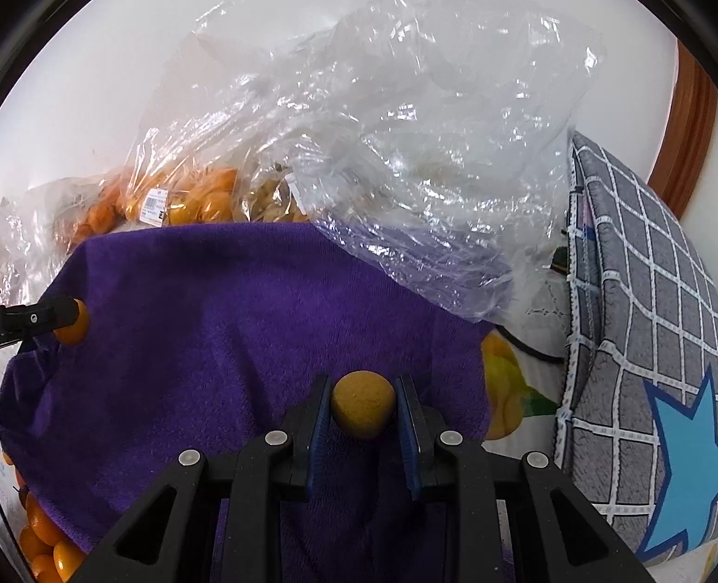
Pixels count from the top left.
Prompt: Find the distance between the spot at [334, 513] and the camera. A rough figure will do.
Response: Around 0.09 meters.

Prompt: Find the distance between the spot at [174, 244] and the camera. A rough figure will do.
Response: Around 0.18 meters.

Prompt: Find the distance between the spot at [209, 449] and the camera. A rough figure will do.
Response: Around 0.11 meters.

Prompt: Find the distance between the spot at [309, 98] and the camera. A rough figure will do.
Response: Around 0.19 meters.

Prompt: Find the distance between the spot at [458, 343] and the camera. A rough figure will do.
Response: Around 0.12 meters.

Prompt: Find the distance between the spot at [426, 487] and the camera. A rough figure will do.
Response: Around 0.06 meters.

